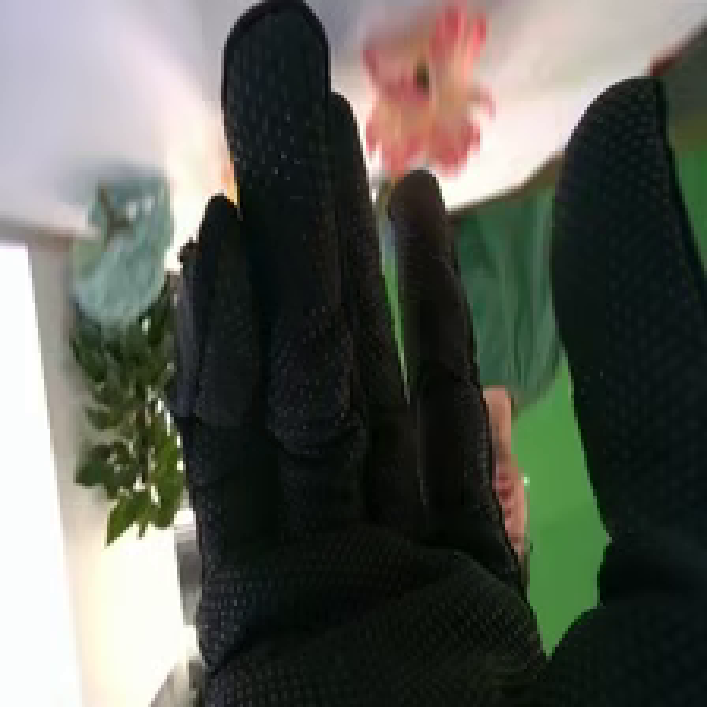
[request] Quick one: the pink flower at (430, 96) nearer the lens than the surface at (187, 664)? Yes or no?
[reply] yes
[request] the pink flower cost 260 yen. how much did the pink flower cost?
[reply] the pink flower cost 260 yen.
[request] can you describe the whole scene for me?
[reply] a black textured gripper shaped like a gloved hand fills most of the view, with its fingers pointing up. behind it are a blurry pink flower, a pale blue-green flower and some leafy green foliage. there's also a bright green surface on the right, part of a person's hand next to some darker green fabric, and a bright white area on the left.
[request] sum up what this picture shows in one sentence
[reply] a black hand-like gripper is open in front of the camera, with flowers, green leaves, a bright green surface and part of someone's hand behind it.
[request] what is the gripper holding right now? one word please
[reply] nothing
